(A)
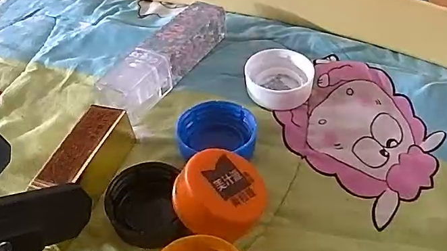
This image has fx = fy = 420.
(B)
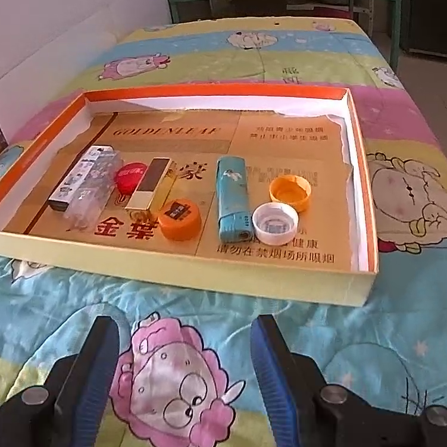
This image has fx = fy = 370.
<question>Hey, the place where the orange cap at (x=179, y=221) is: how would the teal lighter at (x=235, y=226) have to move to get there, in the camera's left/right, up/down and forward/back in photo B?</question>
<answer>left 37 mm, up 4 mm, forward 11 mm</answer>
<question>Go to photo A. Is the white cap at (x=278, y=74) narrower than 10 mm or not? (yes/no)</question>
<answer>no</answer>
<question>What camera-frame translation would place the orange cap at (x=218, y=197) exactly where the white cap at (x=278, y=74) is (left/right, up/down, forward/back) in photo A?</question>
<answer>right 30 mm, up 51 mm, forward 55 mm</answer>
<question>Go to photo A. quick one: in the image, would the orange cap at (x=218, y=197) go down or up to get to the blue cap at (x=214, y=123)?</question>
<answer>up</answer>
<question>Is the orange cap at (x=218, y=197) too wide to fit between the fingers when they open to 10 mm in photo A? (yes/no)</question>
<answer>yes</answer>
